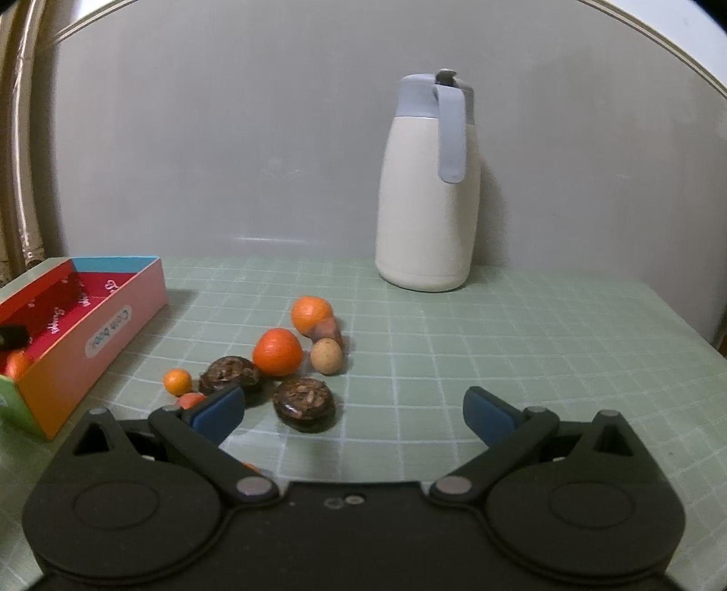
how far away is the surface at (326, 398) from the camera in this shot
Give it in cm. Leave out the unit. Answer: 21.4
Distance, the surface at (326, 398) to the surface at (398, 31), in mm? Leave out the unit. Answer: 497
